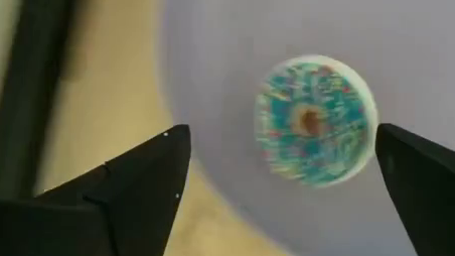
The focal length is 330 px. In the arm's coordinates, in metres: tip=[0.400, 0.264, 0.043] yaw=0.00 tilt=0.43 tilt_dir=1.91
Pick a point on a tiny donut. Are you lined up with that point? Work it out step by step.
Tiny donut: at (314, 121)
Spot straight below the gripper: (288, 137)
Gap right in the image: about 0.010 m
Gap up in the image: about 0.006 m
Image right, in the arm's axes = (cos(yaw), sin(yaw)) = (cos(0.00), sin(0.00)) = (1.000, 0.000)
Image up, in the arm's axes = (-sin(yaw), cos(yaw)) = (0.000, 1.000)
Move = gap right * image right + gap up * image up = 0.010 * (1.000, 0.000) + 0.006 * (0.000, 1.000) = (0.010, 0.006) m
Target = tip + move = (0.400, 0.264) + (0.010, 0.006) = (0.410, 0.270) m
Distance to move = sqrt(0.010^2 + 0.006^2) = 0.012 m
Lined up (within 0.02 m)? 0.012 < 0.02, so yes
